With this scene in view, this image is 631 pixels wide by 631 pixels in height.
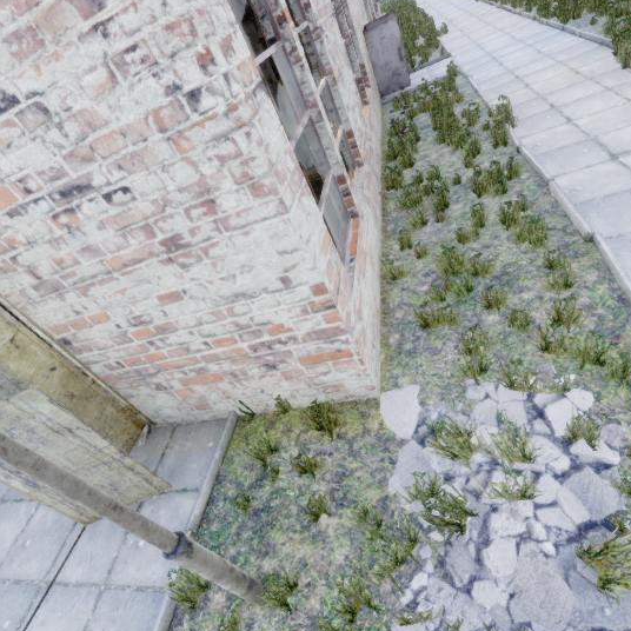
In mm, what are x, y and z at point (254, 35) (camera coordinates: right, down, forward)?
(-1886, -8715, 11761)

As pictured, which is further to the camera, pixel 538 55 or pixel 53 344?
pixel 538 55

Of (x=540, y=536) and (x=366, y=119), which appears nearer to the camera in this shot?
(x=540, y=536)

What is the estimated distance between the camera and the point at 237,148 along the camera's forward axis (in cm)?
272

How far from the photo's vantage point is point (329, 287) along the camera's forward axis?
11.6 ft

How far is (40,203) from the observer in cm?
326

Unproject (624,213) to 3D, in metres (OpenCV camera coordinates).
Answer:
(4.21, -1.39, 5.08)

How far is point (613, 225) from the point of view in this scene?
5004 mm

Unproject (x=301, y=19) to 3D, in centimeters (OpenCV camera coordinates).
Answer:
(-20, -449, 571)

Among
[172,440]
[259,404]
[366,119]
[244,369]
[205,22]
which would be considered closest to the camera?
[205,22]

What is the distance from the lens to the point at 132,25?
230 cm

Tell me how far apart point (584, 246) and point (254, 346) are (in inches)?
176

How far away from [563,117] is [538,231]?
14.8 ft

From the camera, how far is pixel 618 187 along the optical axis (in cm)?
551

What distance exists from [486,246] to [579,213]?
1.25 meters

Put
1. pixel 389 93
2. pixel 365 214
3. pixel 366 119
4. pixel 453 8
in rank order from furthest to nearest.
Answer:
pixel 453 8 → pixel 389 93 → pixel 366 119 → pixel 365 214

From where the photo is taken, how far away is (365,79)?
37.8 feet

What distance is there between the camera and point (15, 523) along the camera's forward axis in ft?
17.8

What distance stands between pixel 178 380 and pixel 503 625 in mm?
3995

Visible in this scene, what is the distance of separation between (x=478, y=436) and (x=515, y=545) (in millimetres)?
822

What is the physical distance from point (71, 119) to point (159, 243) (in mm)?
1069

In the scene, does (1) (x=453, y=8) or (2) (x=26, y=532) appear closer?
(2) (x=26, y=532)

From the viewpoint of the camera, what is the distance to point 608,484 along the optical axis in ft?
9.81
